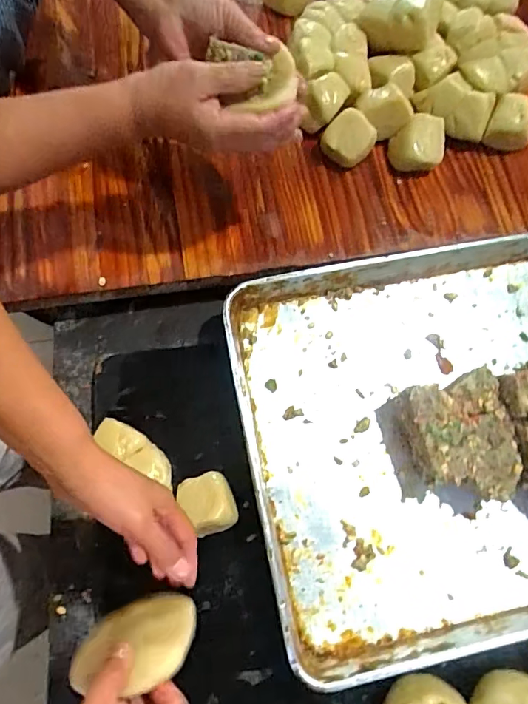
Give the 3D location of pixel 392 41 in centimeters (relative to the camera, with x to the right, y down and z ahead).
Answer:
(16.2, -39.3, 60.5)

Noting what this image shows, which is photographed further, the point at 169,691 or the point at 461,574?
the point at 461,574

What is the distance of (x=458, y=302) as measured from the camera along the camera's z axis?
0.593 metres

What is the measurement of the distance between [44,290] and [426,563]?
510mm

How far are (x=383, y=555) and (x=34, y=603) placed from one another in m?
0.471

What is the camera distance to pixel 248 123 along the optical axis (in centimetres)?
42.5

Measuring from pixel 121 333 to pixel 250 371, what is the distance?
0.534 feet

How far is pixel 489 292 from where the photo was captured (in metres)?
0.598

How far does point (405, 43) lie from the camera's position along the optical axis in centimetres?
60.0

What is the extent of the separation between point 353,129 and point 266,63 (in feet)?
0.666

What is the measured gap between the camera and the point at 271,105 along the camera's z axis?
428mm

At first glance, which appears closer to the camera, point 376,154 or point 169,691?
point 169,691

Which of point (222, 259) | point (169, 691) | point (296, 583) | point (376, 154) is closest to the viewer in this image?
point (169, 691)

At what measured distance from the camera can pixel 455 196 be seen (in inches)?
23.77

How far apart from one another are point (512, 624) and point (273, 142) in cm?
51.7

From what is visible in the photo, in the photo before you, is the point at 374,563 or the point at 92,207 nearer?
the point at 374,563

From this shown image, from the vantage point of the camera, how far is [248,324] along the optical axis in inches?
21.99

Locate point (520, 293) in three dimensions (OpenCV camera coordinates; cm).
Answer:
(32.2, -7.4, 60.0)

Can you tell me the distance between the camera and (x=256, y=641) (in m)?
0.477

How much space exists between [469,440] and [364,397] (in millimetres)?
119

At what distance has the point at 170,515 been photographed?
1.320 feet

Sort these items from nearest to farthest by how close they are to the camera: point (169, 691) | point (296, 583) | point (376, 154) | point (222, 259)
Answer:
point (169, 691)
point (296, 583)
point (222, 259)
point (376, 154)

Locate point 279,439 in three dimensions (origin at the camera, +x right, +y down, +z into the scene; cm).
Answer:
(1.8, 9.7, 53.1)
